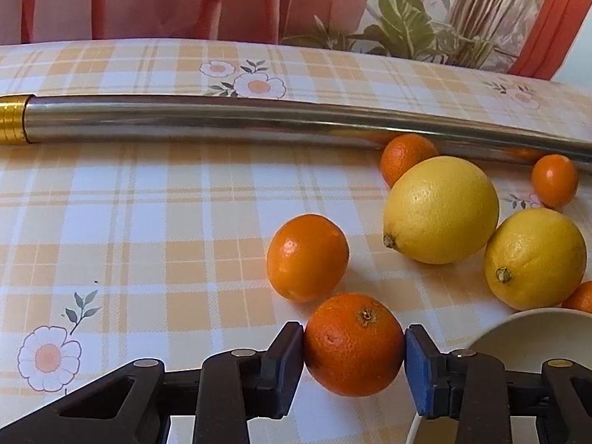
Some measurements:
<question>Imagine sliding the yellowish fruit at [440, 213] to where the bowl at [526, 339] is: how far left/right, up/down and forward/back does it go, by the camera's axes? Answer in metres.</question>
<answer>right 0.043 m, down 0.061 m, back 0.009 m</answer>
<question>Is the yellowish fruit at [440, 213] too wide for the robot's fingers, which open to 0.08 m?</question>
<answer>no</answer>
